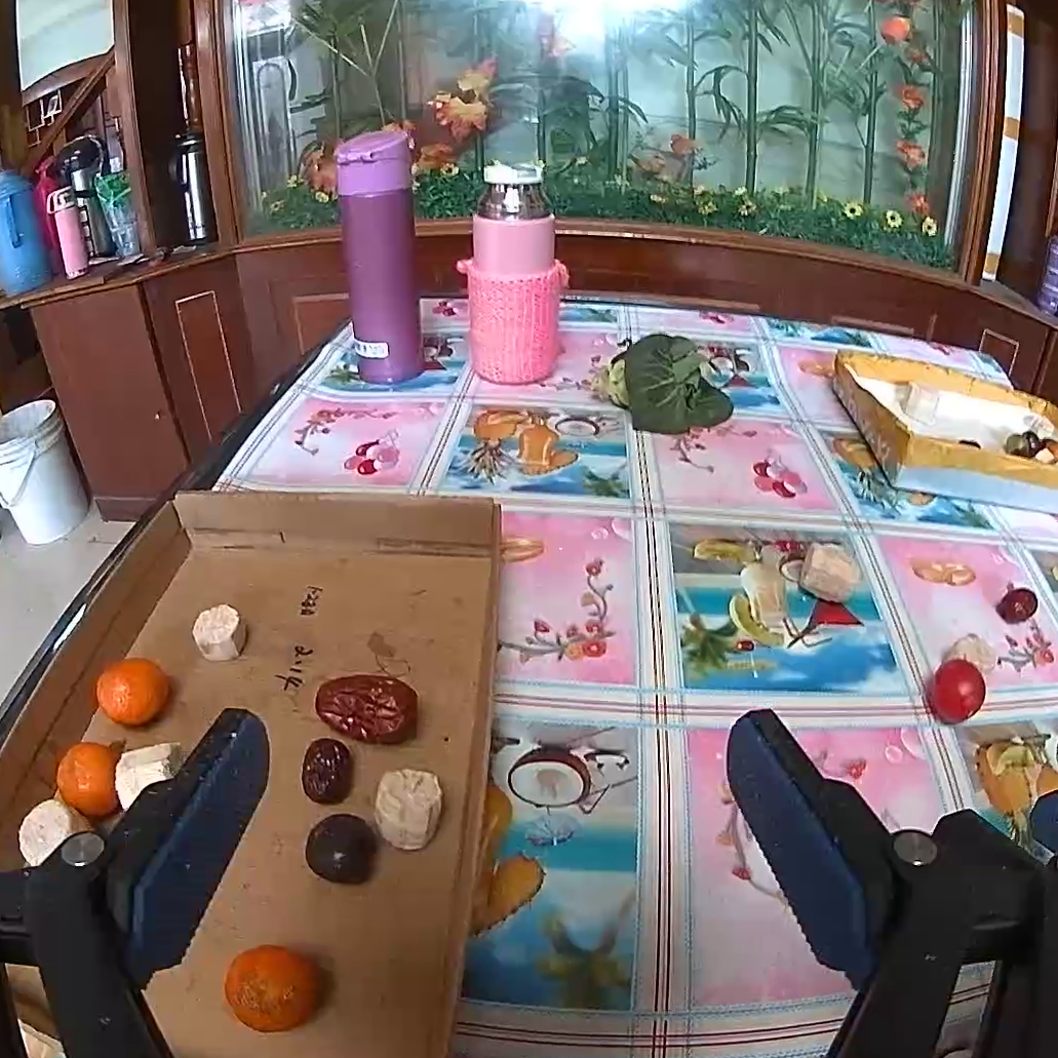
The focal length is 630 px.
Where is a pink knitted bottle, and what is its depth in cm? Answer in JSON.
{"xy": [515, 280], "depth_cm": 47.3}
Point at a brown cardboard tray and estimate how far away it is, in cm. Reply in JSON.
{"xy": [390, 526], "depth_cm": 34.7}
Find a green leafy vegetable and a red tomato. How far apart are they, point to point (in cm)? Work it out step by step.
Green leafy vegetable: at (672, 383), depth ≈ 46.7 cm
Red tomato: at (956, 691), depth ≈ 23.9 cm
Gap across the image ≈ 21.2 cm
Depth gap = 46.7 - 23.9 = 22.8 cm
Total distance = √(gap across the image² + depth gap²) = √(21.2² + 22.8²) = 31.1 cm
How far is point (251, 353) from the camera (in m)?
1.470
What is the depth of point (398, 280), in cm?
49.9
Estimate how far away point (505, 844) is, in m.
0.223
